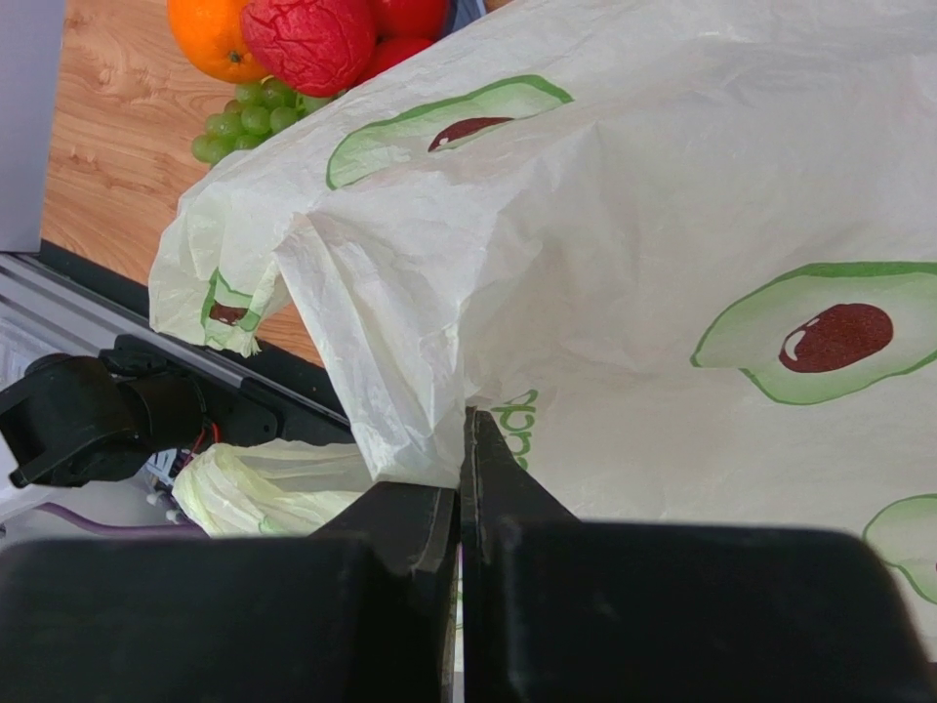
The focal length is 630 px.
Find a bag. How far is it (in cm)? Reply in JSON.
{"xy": [531, 201], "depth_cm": 13.6}
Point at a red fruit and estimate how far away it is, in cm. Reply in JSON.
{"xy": [309, 37], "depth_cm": 31.4}
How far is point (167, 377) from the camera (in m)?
0.52
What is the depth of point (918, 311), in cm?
21.0
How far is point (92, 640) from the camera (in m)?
0.03
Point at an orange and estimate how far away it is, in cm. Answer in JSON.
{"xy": [210, 50], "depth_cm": 36.1}
